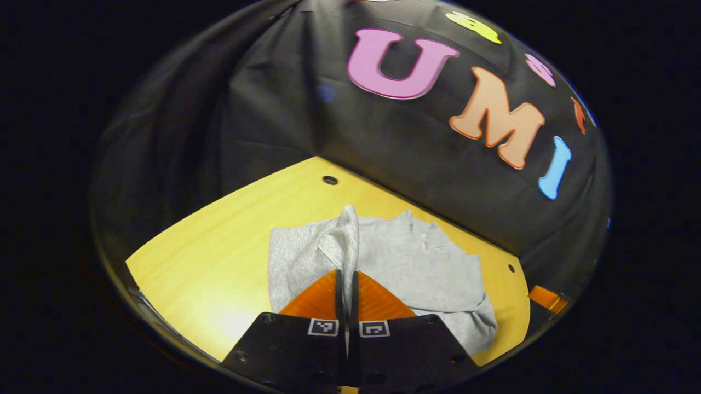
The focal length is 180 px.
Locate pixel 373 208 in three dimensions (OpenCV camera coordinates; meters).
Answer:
(0.063, 0.025, 0.478)

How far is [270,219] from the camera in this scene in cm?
32.1

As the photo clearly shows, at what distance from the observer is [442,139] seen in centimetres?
41.7

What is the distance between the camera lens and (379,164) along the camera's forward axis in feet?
1.79

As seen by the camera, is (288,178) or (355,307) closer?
(355,307)

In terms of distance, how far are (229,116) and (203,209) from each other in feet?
1.51

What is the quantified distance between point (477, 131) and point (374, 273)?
480 mm

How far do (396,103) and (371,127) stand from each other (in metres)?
0.12

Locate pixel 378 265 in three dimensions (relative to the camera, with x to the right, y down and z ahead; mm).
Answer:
(51, 138, 302)

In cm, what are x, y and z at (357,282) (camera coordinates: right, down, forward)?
(0.5, 7.0, 11.9)

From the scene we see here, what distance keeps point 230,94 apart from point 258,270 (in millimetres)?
667

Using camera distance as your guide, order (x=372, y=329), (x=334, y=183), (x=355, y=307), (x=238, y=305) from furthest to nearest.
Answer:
(x=334, y=183), (x=238, y=305), (x=355, y=307), (x=372, y=329)

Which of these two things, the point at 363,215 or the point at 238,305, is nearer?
the point at 238,305

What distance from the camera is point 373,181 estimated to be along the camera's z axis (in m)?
0.59

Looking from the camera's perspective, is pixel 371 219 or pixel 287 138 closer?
pixel 371 219

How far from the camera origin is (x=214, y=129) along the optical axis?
1.563 feet

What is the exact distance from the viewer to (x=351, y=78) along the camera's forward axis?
16.16 inches

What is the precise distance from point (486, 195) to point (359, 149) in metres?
0.45

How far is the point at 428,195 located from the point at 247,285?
21.57 inches

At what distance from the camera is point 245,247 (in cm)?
25.0

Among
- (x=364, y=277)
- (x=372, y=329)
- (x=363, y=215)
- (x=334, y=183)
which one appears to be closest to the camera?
(x=372, y=329)

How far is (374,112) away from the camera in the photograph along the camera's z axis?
0.45m

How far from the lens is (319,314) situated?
79 millimetres
